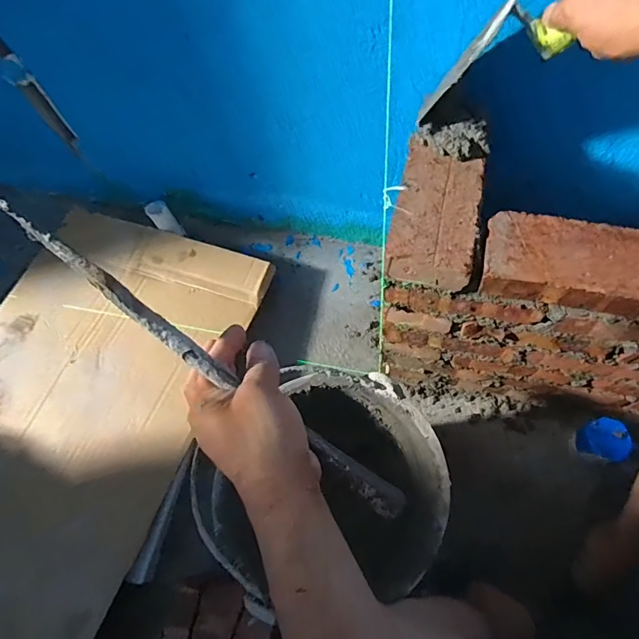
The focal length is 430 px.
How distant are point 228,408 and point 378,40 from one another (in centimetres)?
56.1

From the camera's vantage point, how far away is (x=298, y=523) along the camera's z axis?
9.83 inches

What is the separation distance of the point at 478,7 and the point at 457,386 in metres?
0.607

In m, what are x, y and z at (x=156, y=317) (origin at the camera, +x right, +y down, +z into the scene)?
(-0.109, 0.000, 0.307)

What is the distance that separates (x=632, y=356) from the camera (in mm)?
573

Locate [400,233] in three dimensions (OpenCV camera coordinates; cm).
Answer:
(10.5, -10.6, 53.9)

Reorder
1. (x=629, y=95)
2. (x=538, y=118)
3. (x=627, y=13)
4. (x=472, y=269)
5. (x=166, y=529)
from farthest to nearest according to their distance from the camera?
(x=166, y=529)
(x=538, y=118)
(x=629, y=95)
(x=472, y=269)
(x=627, y=13)

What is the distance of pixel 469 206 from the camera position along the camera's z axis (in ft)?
1.782

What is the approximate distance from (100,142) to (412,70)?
2.273 ft

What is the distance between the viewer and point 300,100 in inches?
28.92

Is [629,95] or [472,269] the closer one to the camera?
[472,269]

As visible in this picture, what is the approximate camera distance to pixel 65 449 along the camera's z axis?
795mm

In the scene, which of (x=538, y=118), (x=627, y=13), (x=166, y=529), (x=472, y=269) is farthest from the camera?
(x=166, y=529)

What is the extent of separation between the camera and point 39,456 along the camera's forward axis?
79.0 cm

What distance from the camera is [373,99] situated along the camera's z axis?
67.7 centimetres

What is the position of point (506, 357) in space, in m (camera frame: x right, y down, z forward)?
(0.305, 0.062, 0.668)

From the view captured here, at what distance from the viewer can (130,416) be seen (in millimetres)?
861

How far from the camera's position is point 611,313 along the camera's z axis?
1.646ft

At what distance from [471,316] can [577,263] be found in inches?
5.86

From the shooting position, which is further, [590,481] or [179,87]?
[179,87]

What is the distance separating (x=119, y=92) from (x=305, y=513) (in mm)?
888

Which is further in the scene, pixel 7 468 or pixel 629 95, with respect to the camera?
pixel 7 468

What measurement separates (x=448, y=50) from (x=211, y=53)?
377mm
